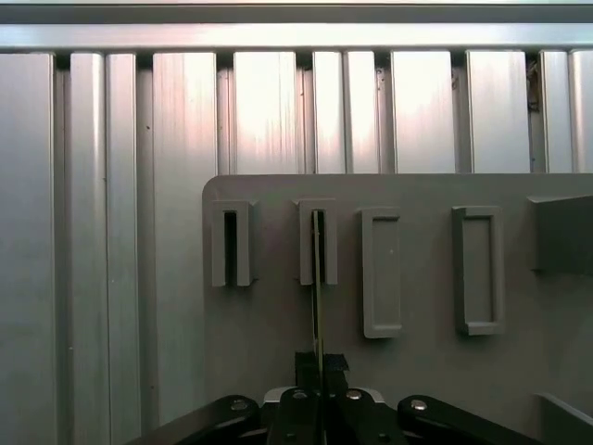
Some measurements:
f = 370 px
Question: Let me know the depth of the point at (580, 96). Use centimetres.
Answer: approx. 19 cm

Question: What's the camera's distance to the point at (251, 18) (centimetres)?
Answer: approx. 18 cm

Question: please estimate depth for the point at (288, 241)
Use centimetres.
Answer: approx. 17 cm

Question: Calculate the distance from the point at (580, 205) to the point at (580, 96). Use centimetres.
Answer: approx. 8 cm

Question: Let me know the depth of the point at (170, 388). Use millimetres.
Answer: approx. 176 mm

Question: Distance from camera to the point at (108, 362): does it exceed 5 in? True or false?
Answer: true

